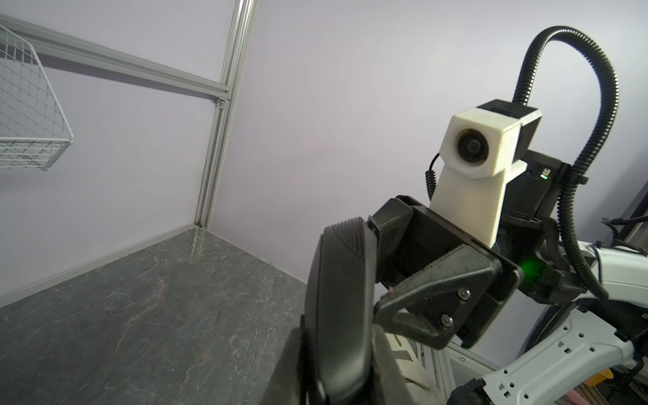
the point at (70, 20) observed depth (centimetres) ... 38
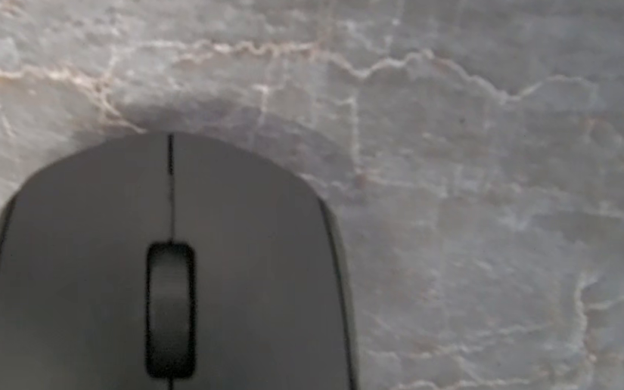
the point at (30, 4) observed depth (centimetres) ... 8
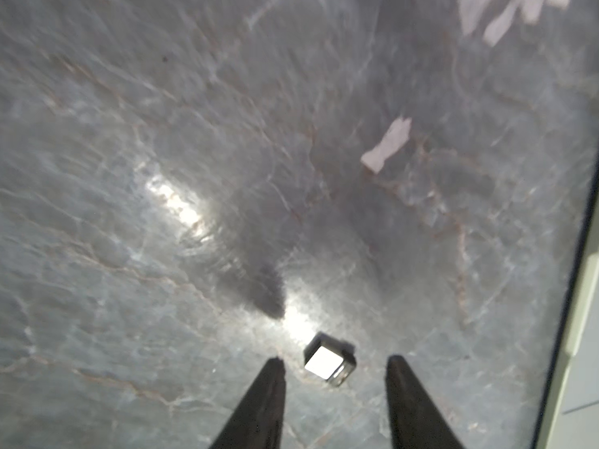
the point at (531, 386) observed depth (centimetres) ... 14
